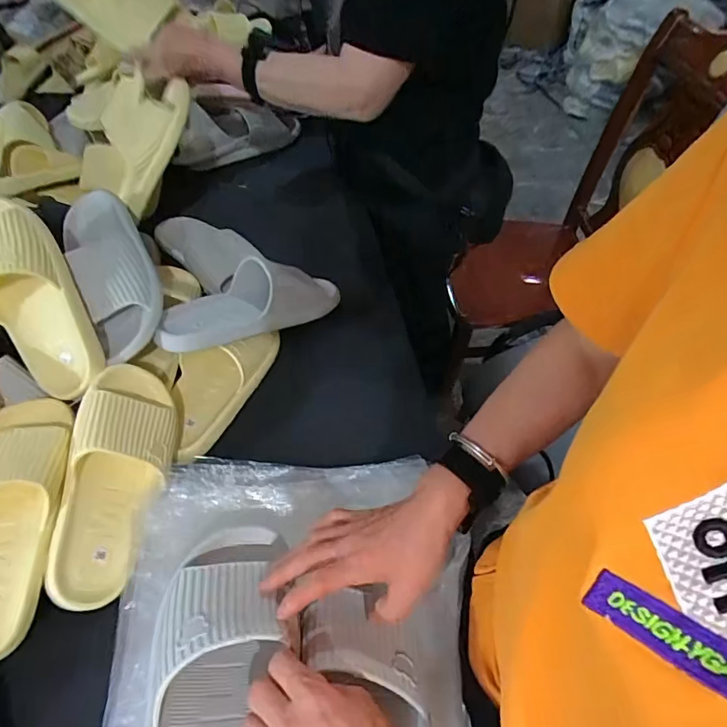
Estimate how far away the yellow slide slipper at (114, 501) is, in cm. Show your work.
Edges: (142, 368), (81, 612)
Actual size parallel to the image plane ≈ 26.7 cm
Apparent size = √((142 - 81)² + (612 - 368)²) = 252 px
Focal length ≈ 480 px
Depth = focal length × actual size / apparent size = 480 × 26.7 / 252 = 50.9 cm
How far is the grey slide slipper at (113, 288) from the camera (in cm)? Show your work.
Edges: (83, 194), (144, 348)
Actual size parallel to the image plane ≈ 21.6 cm
Apparent size = √((144 - 83)² + (348 - 194)²) = 166 px
Depth = focal length × actual size / apparent size = 480 × 21.6 / 166 = 62.5 cm
